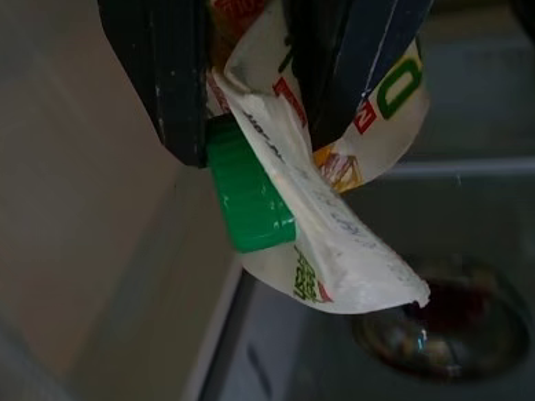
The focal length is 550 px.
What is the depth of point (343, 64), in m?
0.08
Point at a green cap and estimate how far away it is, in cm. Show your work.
Position in the image: (246, 197)
Edge pixels: (222, 116), (269, 247)
Size in pixels = sqrt((269 - 222)**2 + (247 - 116)**2) = 139 px
Physical size ~ 2.4 cm
Distance = focal length * physical size / size in pixels = 550 * 2.4 / 139 = 9.5 cm
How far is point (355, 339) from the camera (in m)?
0.57
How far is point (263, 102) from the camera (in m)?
0.08
